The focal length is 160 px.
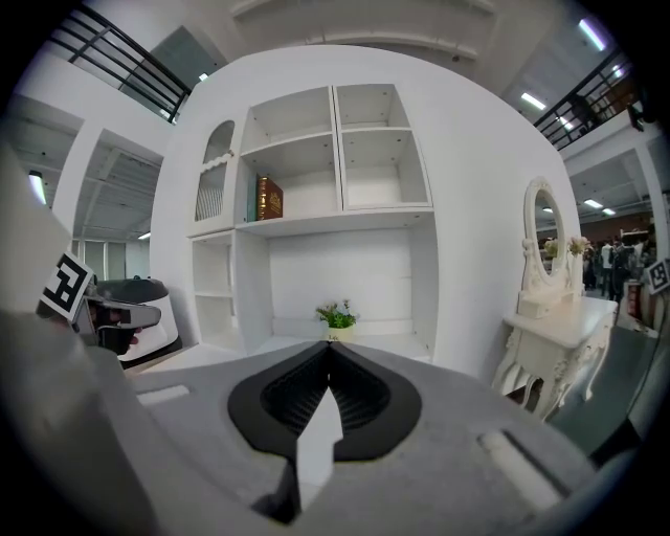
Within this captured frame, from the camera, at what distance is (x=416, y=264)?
2.003ft

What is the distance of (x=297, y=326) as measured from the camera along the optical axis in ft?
2.404

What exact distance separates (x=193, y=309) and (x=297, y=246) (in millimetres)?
572

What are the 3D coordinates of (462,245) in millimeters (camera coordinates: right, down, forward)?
(618, -97, 636)

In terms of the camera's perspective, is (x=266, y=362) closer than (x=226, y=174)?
Yes

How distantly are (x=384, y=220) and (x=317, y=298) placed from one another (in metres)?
0.454

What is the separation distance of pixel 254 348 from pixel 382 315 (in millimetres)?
581

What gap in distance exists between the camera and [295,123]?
666 millimetres

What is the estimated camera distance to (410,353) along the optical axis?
49.8cm

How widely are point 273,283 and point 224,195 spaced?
0.457 m

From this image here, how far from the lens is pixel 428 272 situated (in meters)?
0.503

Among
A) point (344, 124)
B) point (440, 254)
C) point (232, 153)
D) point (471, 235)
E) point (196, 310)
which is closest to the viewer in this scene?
point (440, 254)

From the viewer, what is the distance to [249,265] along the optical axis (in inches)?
23.92

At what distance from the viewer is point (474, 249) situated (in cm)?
62.7

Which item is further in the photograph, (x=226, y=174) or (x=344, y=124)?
(x=344, y=124)

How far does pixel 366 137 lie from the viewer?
0.485 meters

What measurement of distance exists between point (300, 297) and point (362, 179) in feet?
2.107

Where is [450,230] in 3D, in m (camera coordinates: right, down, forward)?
(0.555, -0.165, 0.642)

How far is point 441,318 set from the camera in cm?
43.5

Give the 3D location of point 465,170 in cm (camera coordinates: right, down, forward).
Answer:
(68.9, -50.0, 61.0)

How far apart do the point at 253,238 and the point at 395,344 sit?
739 millimetres

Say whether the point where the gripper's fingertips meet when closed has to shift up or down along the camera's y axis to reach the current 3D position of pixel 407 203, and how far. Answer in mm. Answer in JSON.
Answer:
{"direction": "up", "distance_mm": 244}

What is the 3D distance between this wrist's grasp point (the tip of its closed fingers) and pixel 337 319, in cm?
51.2

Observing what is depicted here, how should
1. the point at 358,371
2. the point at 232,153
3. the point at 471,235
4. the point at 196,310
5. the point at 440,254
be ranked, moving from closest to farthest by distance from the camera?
the point at 358,371 < the point at 440,254 < the point at 232,153 < the point at 196,310 < the point at 471,235

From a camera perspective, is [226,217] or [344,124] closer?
[226,217]

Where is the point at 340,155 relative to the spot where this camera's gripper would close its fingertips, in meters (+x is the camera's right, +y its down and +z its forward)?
(0.031, -0.421, 0.360)

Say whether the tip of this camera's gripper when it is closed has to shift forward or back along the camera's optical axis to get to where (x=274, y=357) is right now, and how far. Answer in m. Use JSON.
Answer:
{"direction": "back", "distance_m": 0.025}
